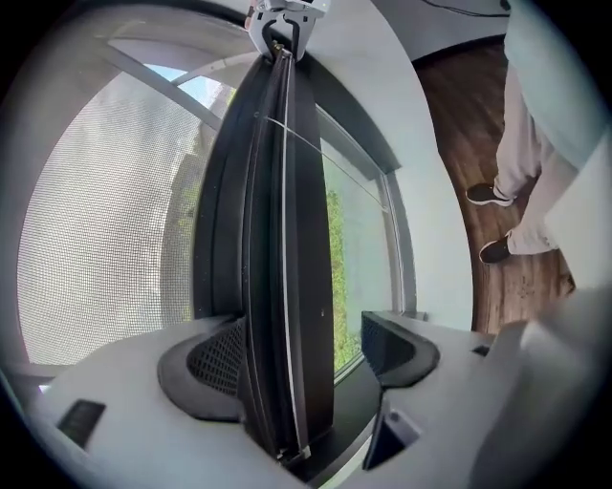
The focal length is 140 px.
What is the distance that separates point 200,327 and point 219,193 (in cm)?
8.7

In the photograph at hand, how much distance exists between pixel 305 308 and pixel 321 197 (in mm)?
140

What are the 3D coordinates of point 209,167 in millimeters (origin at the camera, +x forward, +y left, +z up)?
(88, 73, 58)

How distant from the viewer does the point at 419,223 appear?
2.240 feet

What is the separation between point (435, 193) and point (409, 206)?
0.167 meters

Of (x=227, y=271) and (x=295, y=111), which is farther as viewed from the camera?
(x=295, y=111)

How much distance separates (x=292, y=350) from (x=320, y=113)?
2.227ft

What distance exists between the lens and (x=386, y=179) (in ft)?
2.674

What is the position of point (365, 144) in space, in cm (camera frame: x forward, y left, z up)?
(60.8, -29.1, 50.1)

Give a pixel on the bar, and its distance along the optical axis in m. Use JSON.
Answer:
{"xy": [286, 239], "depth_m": 0.124}

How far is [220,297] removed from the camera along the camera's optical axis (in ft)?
0.271

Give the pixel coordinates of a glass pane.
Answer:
(360,267)

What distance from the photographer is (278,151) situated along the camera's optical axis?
137mm

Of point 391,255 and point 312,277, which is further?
point 391,255

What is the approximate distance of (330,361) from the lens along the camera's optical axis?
15.1cm

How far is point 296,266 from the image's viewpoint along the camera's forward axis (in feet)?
0.429

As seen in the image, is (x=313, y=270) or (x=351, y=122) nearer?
(x=313, y=270)

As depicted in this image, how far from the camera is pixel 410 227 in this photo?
2.341 feet

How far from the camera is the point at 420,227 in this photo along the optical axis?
679 mm
